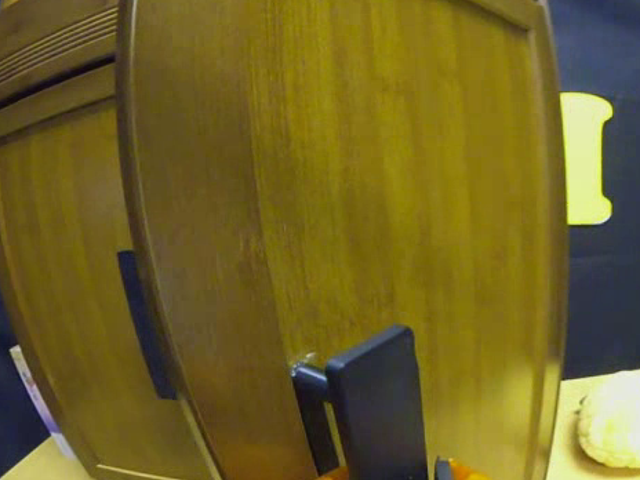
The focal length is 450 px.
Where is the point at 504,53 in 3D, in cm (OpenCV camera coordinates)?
(8.7, -10.8, 19.0)

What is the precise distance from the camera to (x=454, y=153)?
17.2 centimetres

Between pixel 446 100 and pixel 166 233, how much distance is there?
0.411ft

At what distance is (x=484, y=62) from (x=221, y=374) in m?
0.18

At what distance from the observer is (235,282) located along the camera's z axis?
0.359 feet

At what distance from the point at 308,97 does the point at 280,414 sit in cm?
10.4

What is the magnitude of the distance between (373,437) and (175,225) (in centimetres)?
7.5

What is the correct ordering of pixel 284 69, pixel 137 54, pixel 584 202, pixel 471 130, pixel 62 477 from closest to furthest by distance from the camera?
pixel 137 54, pixel 284 69, pixel 471 130, pixel 62 477, pixel 584 202

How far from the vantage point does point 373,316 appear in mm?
145

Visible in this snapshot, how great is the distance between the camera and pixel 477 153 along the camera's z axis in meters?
0.18

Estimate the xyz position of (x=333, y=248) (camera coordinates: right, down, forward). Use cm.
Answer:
(0.4, 0.3, 13.5)

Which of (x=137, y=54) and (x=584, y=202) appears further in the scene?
(x=584, y=202)

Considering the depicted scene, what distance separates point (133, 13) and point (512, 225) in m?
0.19

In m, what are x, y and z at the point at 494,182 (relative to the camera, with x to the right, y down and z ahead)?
(0.080, -0.031, 0.193)

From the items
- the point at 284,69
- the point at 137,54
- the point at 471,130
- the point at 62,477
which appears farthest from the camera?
the point at 62,477

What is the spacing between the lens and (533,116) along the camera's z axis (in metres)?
0.21

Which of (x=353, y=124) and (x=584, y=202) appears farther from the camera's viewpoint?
(x=584, y=202)

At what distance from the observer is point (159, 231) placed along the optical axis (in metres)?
0.10

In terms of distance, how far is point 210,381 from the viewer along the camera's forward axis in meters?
0.10

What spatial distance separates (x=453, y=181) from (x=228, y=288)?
108 mm

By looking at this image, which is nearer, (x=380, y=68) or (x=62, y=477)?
(x=380, y=68)

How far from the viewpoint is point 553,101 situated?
0.22 m

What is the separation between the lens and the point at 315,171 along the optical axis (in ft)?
0.42
